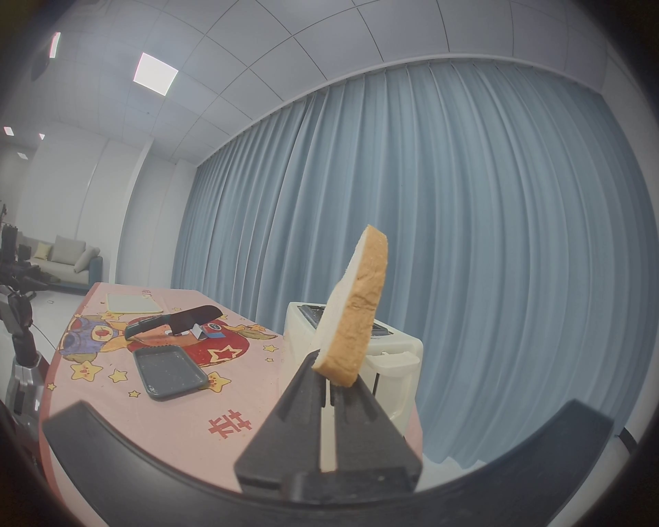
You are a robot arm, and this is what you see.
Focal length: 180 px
point [221, 236] depth	1.83 m
estimated depth of point [412, 184]	0.83 m
camera distance difference point [191, 257] vs point [447, 294]	1.60 m
